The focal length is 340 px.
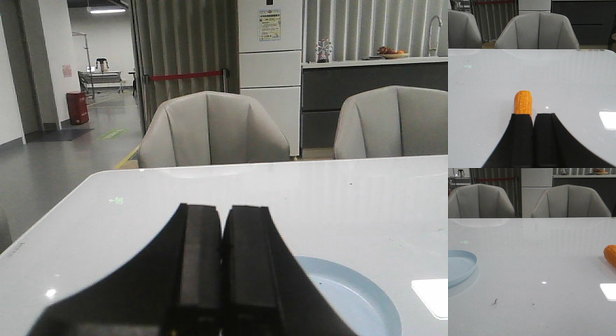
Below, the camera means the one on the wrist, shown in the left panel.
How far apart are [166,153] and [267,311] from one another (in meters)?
1.069

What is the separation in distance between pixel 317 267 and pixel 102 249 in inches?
12.53

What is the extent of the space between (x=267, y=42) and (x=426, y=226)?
2785 millimetres

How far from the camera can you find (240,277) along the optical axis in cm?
8.0

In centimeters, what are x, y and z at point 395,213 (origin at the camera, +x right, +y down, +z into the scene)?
(29.9, 10.6, 60.4)

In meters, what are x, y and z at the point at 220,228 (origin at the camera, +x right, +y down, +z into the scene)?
(-0.001, 0.023, 0.104)

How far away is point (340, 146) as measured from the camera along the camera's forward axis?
3.323ft

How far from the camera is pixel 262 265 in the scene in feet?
0.279

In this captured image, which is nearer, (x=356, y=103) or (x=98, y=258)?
(x=98, y=258)

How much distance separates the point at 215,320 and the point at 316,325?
0.020 m

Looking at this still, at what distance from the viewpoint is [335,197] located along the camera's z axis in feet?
2.234

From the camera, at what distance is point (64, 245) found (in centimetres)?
54.9

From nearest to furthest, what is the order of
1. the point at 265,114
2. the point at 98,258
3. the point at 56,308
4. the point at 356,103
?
the point at 56,308 → the point at 98,258 → the point at 356,103 → the point at 265,114

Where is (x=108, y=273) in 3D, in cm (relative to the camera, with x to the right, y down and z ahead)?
(-15.8, 16.4, 46.9)

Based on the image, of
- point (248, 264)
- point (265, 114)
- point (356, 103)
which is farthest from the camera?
point (265, 114)

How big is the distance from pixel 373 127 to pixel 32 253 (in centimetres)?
97.1

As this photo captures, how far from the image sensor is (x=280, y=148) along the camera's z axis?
1.096m

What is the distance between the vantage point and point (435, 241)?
509 millimetres

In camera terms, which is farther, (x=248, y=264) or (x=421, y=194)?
(x=421, y=194)

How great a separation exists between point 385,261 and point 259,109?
785mm

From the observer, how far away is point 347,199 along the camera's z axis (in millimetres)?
667

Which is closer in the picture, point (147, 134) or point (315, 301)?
point (315, 301)

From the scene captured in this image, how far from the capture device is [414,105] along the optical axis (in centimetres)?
109.0
